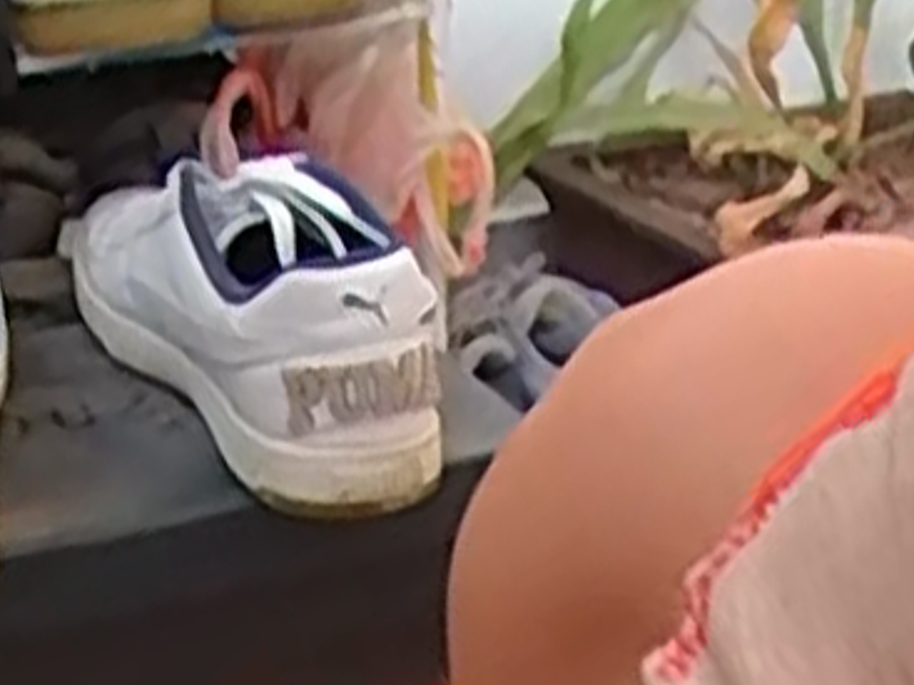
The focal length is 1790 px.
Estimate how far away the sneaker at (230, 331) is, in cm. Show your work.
Edges: (121, 188), (428, 496)
Actual size parallel to the image plane ≈ 19.4 cm
Size in the image = √((428 − 121)² + (496 − 188)²) = 435 px
Distance from the camera = focal length × actual size / size in the image = 1790 × 19.4 / 435 = 79.8 cm
